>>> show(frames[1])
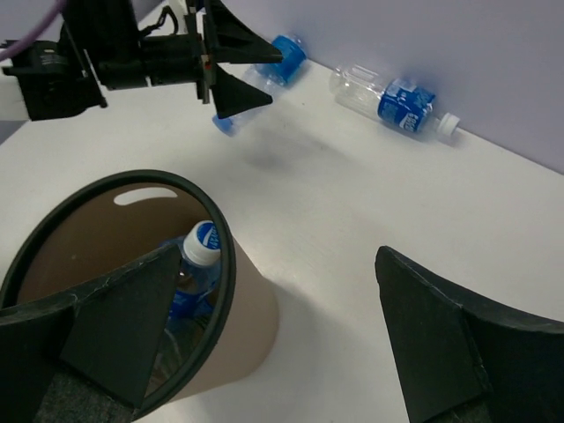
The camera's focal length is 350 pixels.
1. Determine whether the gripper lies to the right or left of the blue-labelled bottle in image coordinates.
left
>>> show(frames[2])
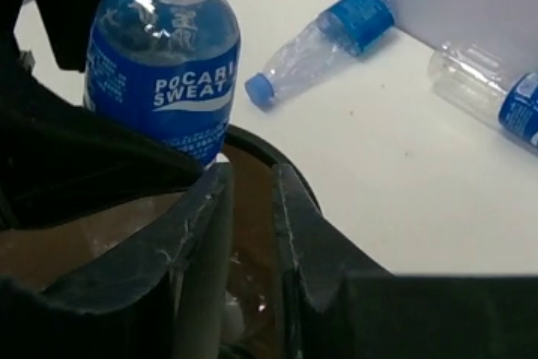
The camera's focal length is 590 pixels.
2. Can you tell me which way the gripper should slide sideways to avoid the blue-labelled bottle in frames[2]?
right
